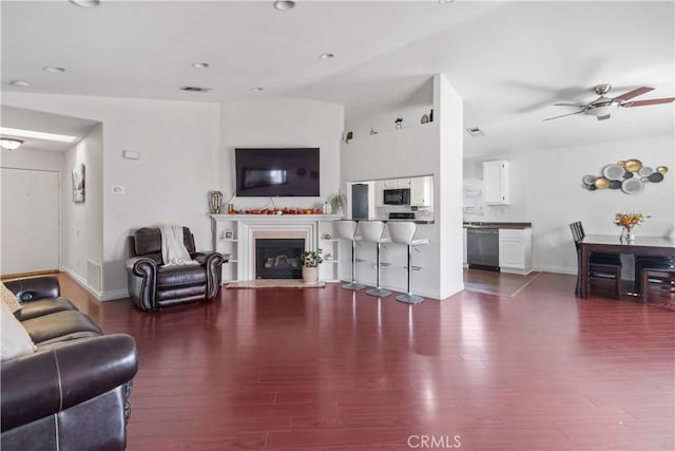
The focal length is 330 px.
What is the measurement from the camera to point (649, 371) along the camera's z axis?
2.41 metres

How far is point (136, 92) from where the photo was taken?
4.51 m

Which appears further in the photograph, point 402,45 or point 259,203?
point 259,203

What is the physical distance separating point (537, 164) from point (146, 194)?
279 inches

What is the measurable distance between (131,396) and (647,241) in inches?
247

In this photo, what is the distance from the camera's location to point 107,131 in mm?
4637

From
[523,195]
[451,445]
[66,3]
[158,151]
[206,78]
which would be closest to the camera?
[451,445]

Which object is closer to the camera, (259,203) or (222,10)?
(222,10)

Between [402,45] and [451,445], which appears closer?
[451,445]

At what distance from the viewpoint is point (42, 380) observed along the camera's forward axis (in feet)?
3.90

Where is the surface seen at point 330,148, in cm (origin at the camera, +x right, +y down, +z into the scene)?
(-11, -128, 552)

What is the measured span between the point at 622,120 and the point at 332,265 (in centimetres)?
513

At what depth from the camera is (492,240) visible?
6.69 m

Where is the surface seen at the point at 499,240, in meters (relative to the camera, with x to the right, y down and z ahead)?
(3.22, 0.29, 6.59)

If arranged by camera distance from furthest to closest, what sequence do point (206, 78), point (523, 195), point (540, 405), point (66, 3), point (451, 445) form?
point (523, 195) → point (206, 78) → point (66, 3) → point (540, 405) → point (451, 445)

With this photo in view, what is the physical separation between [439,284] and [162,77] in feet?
14.2

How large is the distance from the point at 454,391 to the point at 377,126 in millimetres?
5022

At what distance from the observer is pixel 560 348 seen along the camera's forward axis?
9.30 feet

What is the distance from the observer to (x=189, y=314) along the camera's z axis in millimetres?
3795

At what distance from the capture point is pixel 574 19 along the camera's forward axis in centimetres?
294

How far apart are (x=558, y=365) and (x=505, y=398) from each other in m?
0.77

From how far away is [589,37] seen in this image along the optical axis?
10.4ft

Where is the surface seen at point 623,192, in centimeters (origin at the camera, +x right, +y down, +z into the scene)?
(503, -57, 582)
